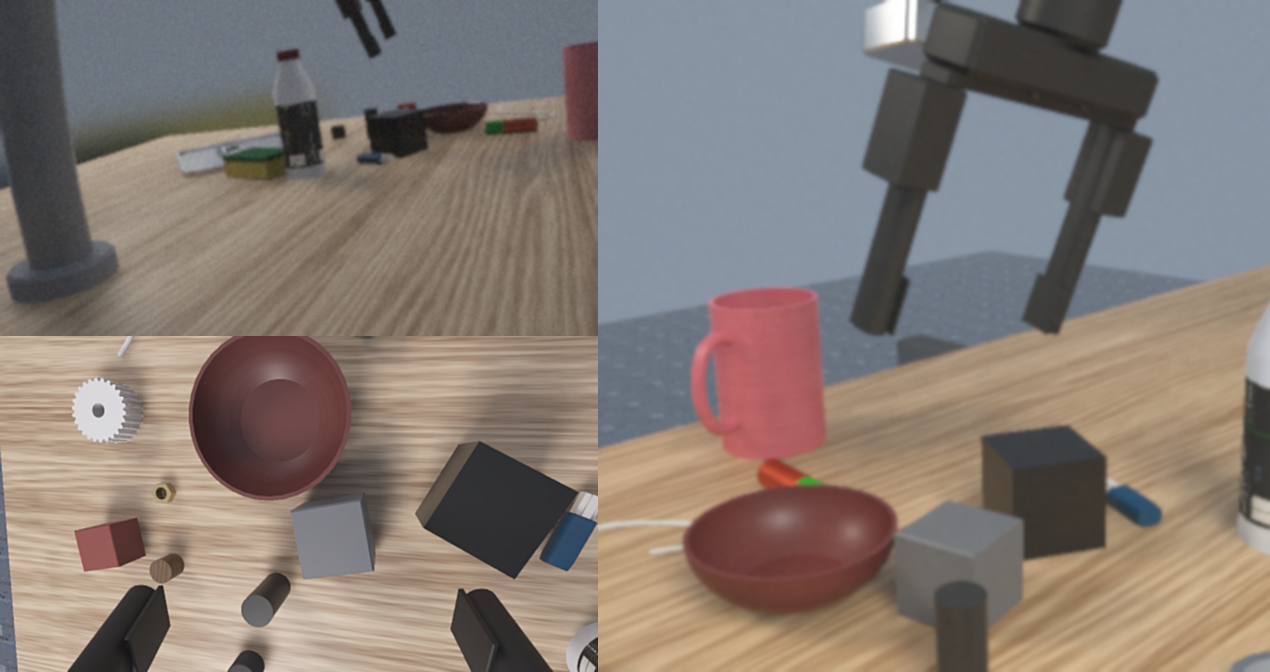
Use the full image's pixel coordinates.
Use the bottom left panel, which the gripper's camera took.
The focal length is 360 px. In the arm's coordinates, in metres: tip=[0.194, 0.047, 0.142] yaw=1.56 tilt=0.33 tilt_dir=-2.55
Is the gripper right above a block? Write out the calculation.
Block: at (334, 536)
Where the gripper would land: (340, 543)
Offset right in the image ≈ -0.004 m
Offset up in the image ≈ 0.004 m
Image right, in the arm's axes = (cos(yaw), sin(yaw)) = (cos(1.56), sin(1.56)) = (0.011, 1.000)
Image up, in the arm's axes = (-sin(yaw), cos(yaw)) = (-1.000, 0.011)
Move = offset right × image right + offset up × image up = -0.004 × (0.011, 1.000) + 0.004 × (-1.000, 0.011) = (-0.004, -0.004) m
Goal = tip + move = (0.194, 0.047) + (-0.004, -0.004) = (0.190, 0.043) m
Distance to move = √((-0.004)² + (-0.004)²) = 0.006 m
Lined up (within 0.02 m)? 0.006 < 0.02, so yes
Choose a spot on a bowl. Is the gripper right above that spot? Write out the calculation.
Bowl: at (270, 415)
Where the gripper would land: (340, 543)
Offset right in the image ≈ -0.060 m
Offset up in the image ≈ 0.086 m
Image right, in the arm's axes = (cos(yaw), sin(yaw)) = (cos(1.56), sin(1.56)) = (0.011, 1.000)
Image up, in the arm's axes = (-sin(yaw), cos(yaw)) = (-1.000, 0.011)
Move = offset right × image right + offset up × image up = -0.060 × (0.011, 1.000) + 0.086 × (-1.000, 0.011) = (-0.087, -0.059) m
Goal = tip + move = (0.194, 0.047) + (-0.087, -0.059) = (0.107, -0.012) m
Distance to move = √((-0.087)² + (-0.059)²) = 0.105 m
Lined up (within 0.02 m)? 0.105 ≥ 0.02, so no
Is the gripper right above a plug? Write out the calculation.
Plug: at (570, 532)
Where the gripper would land: (340, 543)
Offset right in the image ≈ 0.144 m
Offset up in the image ≈ 0.007 m
Image right, in the arm's axes = (cos(yaw), sin(yaw)) = (cos(1.56), sin(1.56)) = (0.011, 1.000)
Image up, in the arm's axes = (-sin(yaw), cos(yaw)) = (-1.000, 0.011)
Move = offset right × image right + offset up × image up = 0.144 × (0.011, 1.000) + 0.007 × (-1.000, 0.011) = (-0.005, 0.144) m
Goal = tip + move = (0.194, 0.047) + (-0.005, 0.144) = (0.189, 0.191) m
Distance to move = √((-0.005)² + 0.144²) = 0.144 m
Lined up (within 0.02 m)? 0.144 ≥ 0.02, so no
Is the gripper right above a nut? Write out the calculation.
Nut: at (159, 495)
Where the gripper would land: (340, 543)
Offset right in the image ≈ -0.158 m
Offset up in the image ≈ 0.023 m
Image right, in the arm's axes = (cos(yaw), sin(yaw)) = (cos(1.56), sin(1.56)) = (0.011, 1.000)
Image up, in the arm's axes = (-sin(yaw), cos(yaw)) = (-1.000, 0.011)
Move = offset right × image right + offset up × image up = -0.158 × (0.011, 1.000) + 0.023 × (-1.000, 0.011) = (-0.025, -0.158) m
Goal = tip + move = (0.194, 0.047) + (-0.025, -0.158) = (0.169, -0.111) m
Distance to move = √((-0.025)² + (-0.158)²) = 0.160 m
Lined up (within 0.02 m)? 0.160 ≥ 0.02, so no
